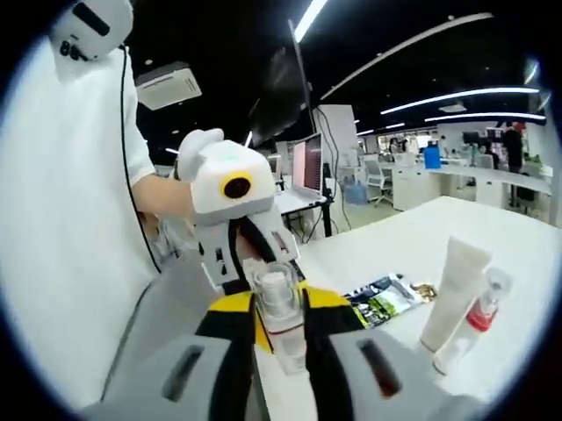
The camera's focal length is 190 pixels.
Operator: How far does the spot at (158, 85) lie from the point of view of this shot? I need it in m.
Robot: Around 1.63 m.
Operator: Distance of the spot at (381, 161) from the lens? I need it in m.
Robot: 3.06 m from the camera.
Operator: Which of these two is further from the camera: the spot at (284, 239), the spot at (387, 237)?
Robot: The spot at (387, 237) sits farther back.
Operator: How far from the camera would you say the spot at (391, 173) is? I need it in m.
Robot: 2.79 m or so.
Operator: how far away is the spot at (180, 82) from the camera in this shot
I need it in m.
Robot: The camera is 1.81 m from the spot at (180, 82).
Operator: What's the depth of the spot at (322, 296) in this frame? I need it in m.
Robot: Estimated at 0.10 m.
